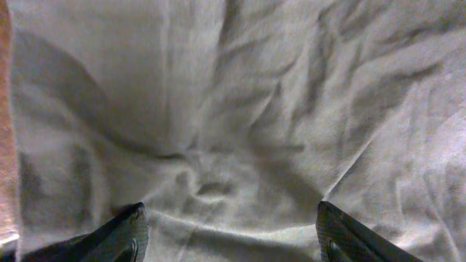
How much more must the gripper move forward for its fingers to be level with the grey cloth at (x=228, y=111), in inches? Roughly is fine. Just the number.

1

